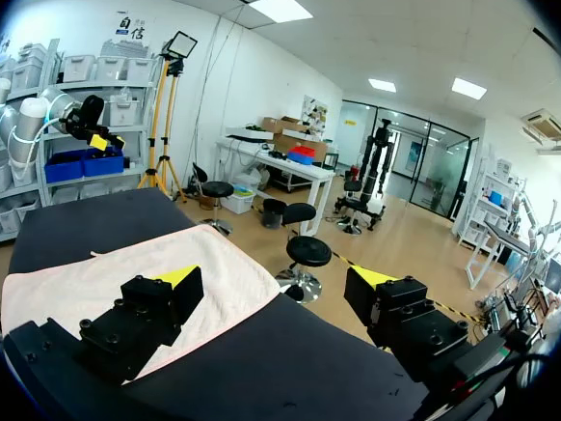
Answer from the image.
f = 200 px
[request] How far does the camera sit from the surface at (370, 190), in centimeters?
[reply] I'd say 272.9 centimeters.
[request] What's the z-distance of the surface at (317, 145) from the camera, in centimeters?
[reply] 315.0 centimeters, roughly.
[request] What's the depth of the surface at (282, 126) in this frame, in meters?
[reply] It's 3.093 meters away.
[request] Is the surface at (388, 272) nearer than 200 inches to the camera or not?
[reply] Yes.
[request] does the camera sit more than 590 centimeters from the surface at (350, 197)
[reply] No.
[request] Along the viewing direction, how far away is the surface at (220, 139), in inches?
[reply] About 95.0 inches from the camera.
